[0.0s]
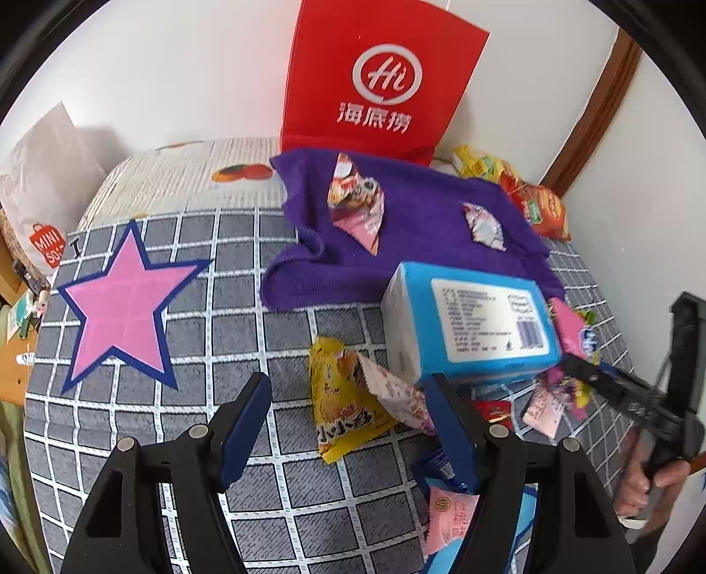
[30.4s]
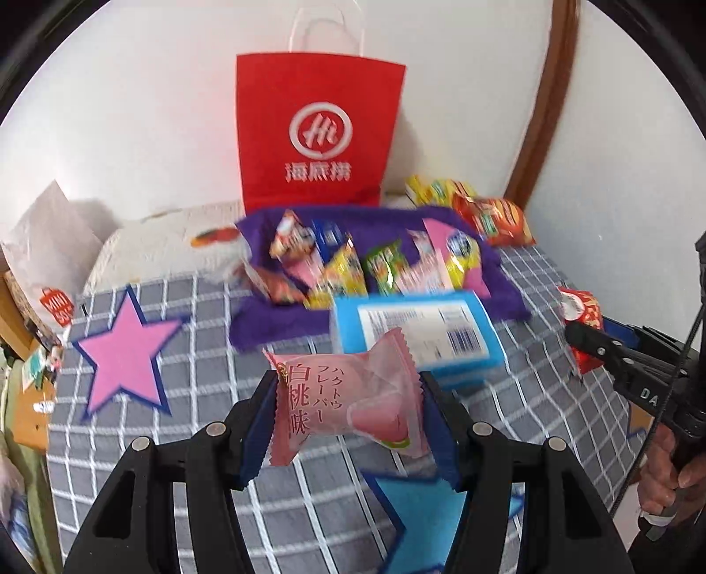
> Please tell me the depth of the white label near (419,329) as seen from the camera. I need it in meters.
About 0.228 metres
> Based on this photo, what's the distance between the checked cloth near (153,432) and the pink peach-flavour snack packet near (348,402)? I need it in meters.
About 0.210 metres
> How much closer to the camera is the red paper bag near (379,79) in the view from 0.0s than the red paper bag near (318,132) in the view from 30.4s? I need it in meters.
0.076 metres
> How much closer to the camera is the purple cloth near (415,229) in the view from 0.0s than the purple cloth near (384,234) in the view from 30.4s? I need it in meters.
0.104 metres
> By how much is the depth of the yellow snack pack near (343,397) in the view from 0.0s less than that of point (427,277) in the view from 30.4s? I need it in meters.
0.154 metres
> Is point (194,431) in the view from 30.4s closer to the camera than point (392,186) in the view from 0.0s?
Yes
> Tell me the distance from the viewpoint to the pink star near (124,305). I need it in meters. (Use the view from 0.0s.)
About 0.179 metres
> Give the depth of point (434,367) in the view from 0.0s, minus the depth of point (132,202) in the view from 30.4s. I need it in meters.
-0.208 metres
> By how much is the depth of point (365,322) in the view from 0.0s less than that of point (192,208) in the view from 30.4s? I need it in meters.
0.199 metres
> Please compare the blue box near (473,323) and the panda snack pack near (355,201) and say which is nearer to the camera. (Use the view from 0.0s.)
The blue box
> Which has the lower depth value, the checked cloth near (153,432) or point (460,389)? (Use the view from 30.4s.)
The checked cloth near (153,432)
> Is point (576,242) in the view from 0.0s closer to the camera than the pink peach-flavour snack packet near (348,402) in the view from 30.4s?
No
